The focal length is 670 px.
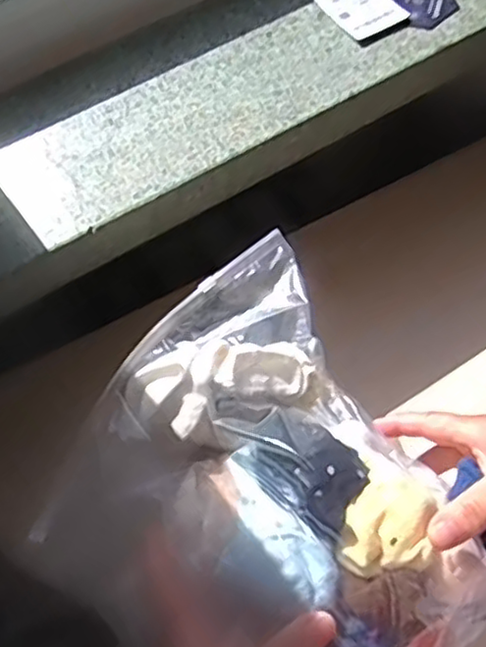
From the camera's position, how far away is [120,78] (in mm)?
534

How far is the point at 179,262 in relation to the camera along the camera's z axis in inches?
29.53

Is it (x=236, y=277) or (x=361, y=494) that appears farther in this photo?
(x=236, y=277)

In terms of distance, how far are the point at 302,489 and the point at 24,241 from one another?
0.830 ft

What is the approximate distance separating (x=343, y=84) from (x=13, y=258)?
27.8cm

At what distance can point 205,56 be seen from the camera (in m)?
0.54

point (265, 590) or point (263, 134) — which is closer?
point (265, 590)

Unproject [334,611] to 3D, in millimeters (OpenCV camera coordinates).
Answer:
(52, 161, 385)

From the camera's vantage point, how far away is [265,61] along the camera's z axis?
531 mm

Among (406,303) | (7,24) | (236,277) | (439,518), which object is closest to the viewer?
(439,518)

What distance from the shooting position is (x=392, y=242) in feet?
2.58

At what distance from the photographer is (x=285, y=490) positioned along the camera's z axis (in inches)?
15.90

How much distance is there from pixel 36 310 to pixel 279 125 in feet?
1.11

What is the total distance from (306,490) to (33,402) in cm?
36.4

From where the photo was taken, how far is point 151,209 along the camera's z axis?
1.608ft

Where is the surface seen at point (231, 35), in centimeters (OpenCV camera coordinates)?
(-1.0, -23.8, 54.9)

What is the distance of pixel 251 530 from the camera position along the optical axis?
401 millimetres

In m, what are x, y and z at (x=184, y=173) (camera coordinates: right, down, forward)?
(-0.043, -0.109, 0.487)

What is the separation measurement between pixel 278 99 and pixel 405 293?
35.7 centimetres

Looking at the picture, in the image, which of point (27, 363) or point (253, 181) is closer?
point (253, 181)

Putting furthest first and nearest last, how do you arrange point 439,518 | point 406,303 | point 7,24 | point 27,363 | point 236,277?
point 406,303, point 27,363, point 7,24, point 236,277, point 439,518

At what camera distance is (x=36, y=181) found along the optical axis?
495 millimetres

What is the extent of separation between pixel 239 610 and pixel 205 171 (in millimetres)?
291
